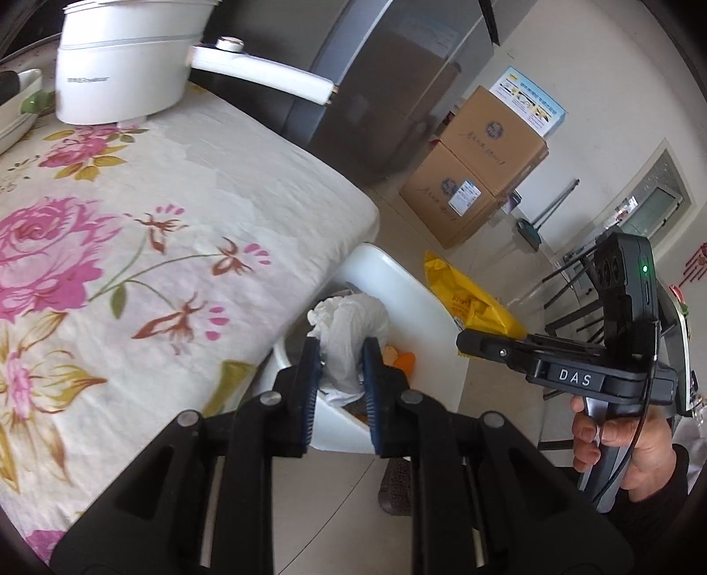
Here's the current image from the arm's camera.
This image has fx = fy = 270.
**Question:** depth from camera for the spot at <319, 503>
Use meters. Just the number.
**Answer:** 0.353

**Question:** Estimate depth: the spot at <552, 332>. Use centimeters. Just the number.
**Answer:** 113.6

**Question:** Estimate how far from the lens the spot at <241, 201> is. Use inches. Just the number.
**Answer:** 9.3

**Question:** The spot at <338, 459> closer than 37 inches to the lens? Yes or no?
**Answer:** yes

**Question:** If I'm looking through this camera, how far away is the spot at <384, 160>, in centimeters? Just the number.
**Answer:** 86.3

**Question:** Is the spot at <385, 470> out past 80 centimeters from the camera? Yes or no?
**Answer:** no

